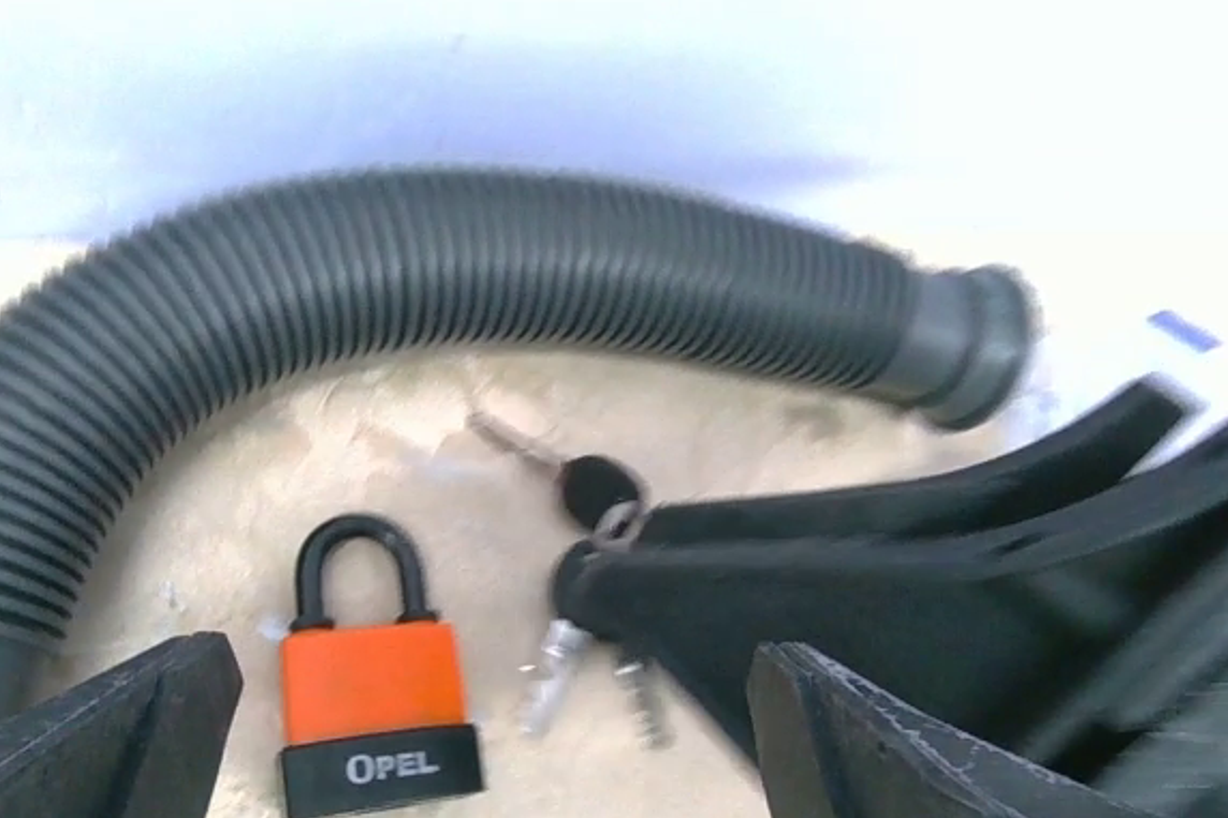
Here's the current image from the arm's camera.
Measured end to end, the padlock is approximately 2.8 inches.
Of the padlock and the key located at (595, 484), nearest the camera position is the padlock.
A grasp on the padlock requires a jaw opening of about 1.6 inches.
Measured point to point, the key located at (595, 484) and the hose located at (305, 273) are 3.8 inches apart.
